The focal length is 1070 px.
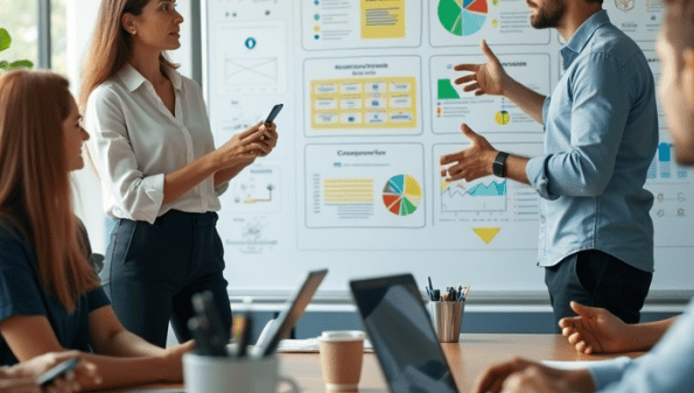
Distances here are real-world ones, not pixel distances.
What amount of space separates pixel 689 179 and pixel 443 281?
105cm

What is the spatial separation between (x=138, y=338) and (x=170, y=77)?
1.28 m

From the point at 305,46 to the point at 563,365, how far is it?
113 inches

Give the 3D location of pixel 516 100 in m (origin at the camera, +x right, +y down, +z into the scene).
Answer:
(0.54, -0.31, 3.46)

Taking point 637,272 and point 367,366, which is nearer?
point 367,366

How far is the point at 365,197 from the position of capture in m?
4.49

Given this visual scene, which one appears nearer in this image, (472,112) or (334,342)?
(334,342)

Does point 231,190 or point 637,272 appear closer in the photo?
point 637,272

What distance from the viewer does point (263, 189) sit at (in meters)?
4.56

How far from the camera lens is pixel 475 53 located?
4.41m

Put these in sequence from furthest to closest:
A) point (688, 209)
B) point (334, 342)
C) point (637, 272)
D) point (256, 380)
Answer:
point (688, 209)
point (637, 272)
point (334, 342)
point (256, 380)

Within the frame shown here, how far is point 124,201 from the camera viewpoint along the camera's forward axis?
9.81 ft

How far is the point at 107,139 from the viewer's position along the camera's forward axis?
119 inches

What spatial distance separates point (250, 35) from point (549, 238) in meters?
1.99

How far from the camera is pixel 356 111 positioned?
4497mm

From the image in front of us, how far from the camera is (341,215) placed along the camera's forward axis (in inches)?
178

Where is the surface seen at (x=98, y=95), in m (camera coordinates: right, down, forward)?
(-0.71, -0.29, 3.02)

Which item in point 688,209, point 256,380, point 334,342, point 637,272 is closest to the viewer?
point 256,380

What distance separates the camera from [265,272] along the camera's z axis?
4565mm

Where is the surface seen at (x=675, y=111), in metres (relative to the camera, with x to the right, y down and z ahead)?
(0.38, -0.10, 1.25)

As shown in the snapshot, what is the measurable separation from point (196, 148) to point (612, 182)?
122 centimetres

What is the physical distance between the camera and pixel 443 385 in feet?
5.13

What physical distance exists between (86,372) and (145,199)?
143 centimetres
